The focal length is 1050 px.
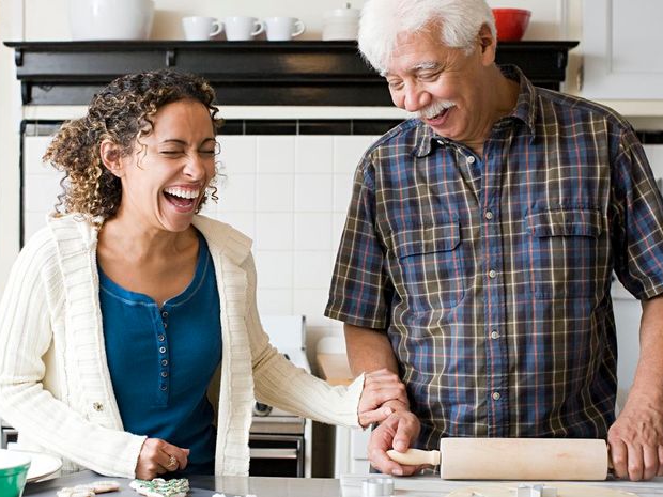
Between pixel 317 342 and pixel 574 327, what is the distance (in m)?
1.83

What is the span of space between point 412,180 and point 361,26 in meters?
0.27

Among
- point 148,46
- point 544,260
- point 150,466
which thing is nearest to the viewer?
point 150,466

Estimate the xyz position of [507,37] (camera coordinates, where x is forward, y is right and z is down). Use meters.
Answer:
(3.34, 0.56, -0.67)

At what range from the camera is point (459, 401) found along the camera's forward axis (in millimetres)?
1726

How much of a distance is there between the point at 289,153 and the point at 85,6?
31.5 inches

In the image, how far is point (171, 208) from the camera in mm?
1586

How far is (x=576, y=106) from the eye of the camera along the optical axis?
1.80 meters

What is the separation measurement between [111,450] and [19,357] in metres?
0.20

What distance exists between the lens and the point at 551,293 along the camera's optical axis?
1.70m

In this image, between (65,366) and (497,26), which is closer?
(65,366)

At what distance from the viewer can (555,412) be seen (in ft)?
5.65

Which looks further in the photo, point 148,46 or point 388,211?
point 148,46

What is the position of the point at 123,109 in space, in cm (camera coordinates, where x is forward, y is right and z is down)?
(161, -32, -21)

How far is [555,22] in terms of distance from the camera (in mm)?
3475

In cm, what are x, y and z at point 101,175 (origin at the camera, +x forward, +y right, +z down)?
(167, -37, -12)

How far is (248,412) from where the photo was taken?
1651 millimetres

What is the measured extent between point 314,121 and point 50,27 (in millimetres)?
926

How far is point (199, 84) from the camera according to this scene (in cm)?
166

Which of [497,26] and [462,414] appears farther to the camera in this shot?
[497,26]

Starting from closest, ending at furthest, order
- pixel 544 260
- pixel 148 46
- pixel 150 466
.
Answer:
pixel 150 466, pixel 544 260, pixel 148 46

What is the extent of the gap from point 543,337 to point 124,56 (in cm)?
204

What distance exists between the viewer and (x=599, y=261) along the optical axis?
5.68 ft
